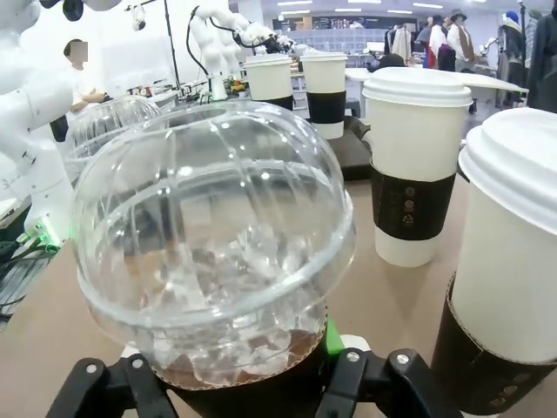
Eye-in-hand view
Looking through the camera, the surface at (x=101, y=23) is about 2.00 meters away.
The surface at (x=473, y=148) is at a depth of 0.09 meters.
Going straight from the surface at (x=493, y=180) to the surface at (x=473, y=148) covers 0.02 meters.
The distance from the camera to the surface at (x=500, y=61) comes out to 3.47 meters.
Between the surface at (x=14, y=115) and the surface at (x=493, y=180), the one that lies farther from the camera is the surface at (x=14, y=115).
